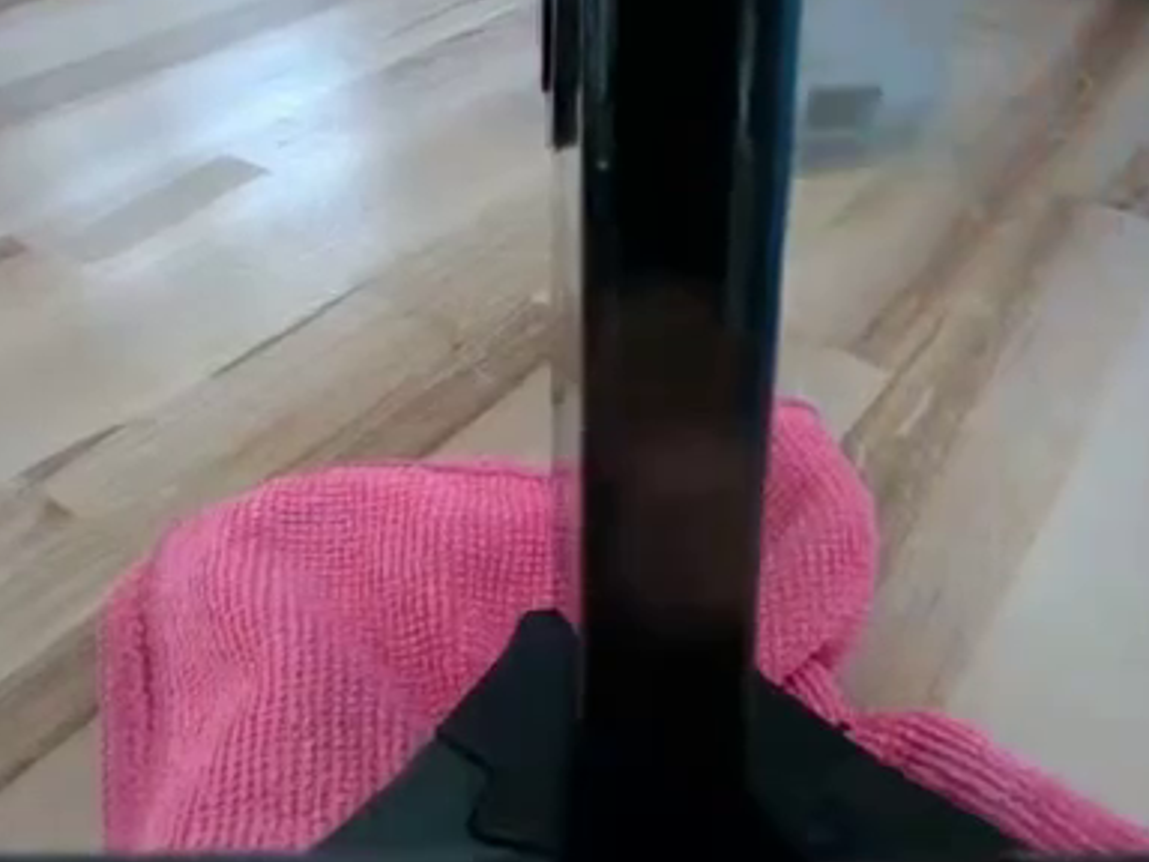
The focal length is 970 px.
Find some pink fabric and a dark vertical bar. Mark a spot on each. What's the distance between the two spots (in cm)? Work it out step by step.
Pink fabric: at (318, 609), depth ≈ 14.9 cm
Dark vertical bar: at (689, 16), depth ≈ 5.7 cm
Offset across the image ≈ 6.2 cm
Depth offset = 14.9 − 5.7 = 9.2 cm
Straight-line distance = √(offset across the image² + depth offset²) = √(6.2² + 9.2²) = 11.1 cm
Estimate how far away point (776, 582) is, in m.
0.15
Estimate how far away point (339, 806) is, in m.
0.13
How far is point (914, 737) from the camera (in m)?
0.13
